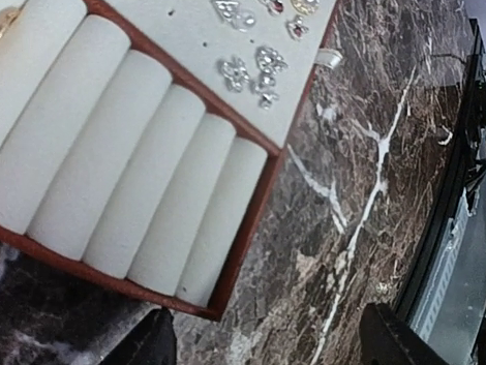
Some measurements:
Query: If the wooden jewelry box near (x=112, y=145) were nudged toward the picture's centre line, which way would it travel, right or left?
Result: right
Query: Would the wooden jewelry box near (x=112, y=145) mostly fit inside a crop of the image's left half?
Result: yes
